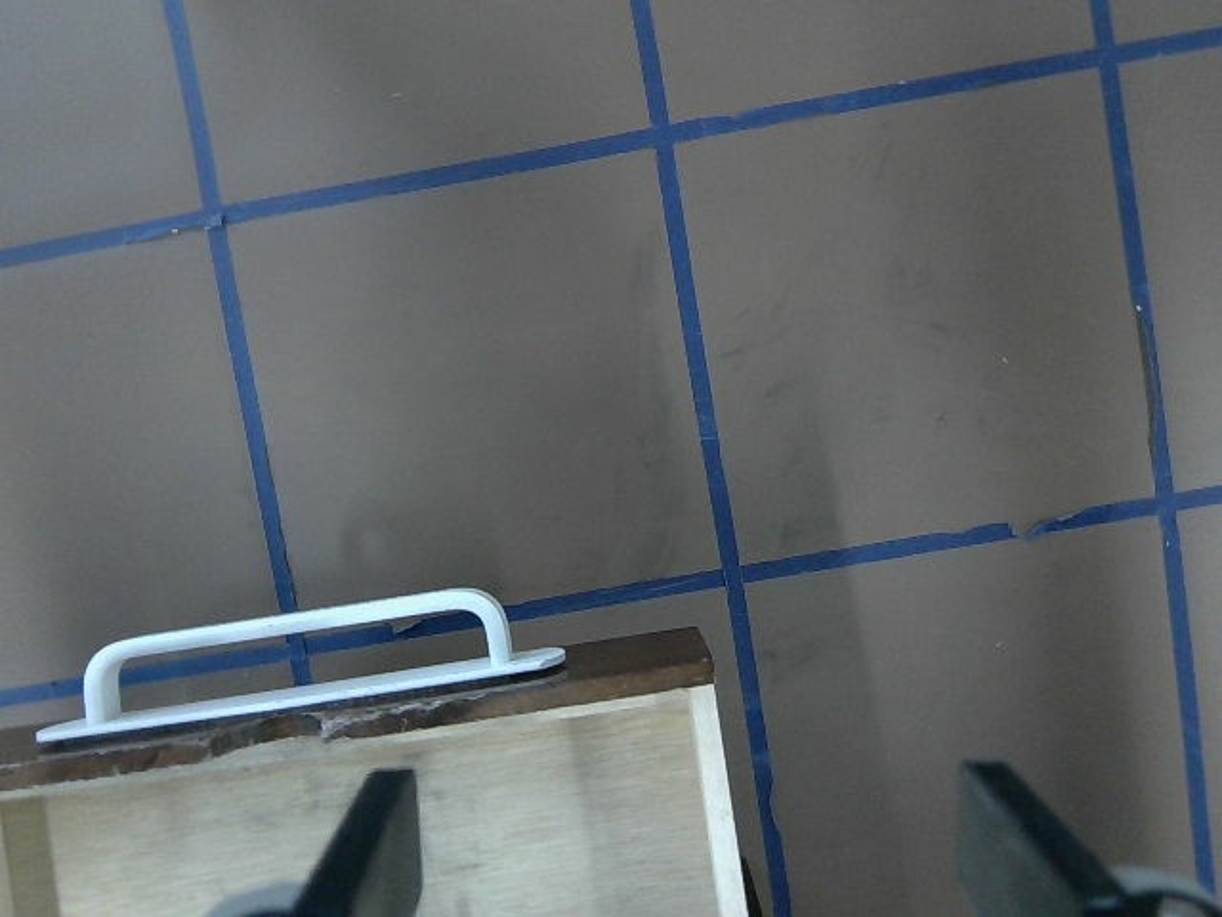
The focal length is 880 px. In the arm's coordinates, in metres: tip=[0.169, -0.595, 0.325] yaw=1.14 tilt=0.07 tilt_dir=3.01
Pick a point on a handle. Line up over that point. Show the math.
Handle: at (104, 705)
Where the gripper would land: (652, 551)
Error right in the image ~ -0.218 m
Error up in the image ~ -0.040 m
Image right, in the arm's axes = (cos(yaw), sin(yaw)) = (cos(1.14), sin(1.14)) = (0.418, 0.909)
Image up, in the arm's axes = (-sin(yaw), cos(yaw)) = (-0.909, 0.418)
Move = error right * image right + error up * image up = -0.218 * (0.418, 0.909) + (-0.040) * (-0.909, 0.418) = (-0.055, -0.215) m
Target = tip + move = (0.169, -0.595) + (-0.055, -0.215) = (0.114, -0.810) m
Length of the move = sqrt((-0.055)**2 + (-0.215)**2) = 0.222 m
Already lined up (within 0.02 m)? 0.222 >= 0.02, so no
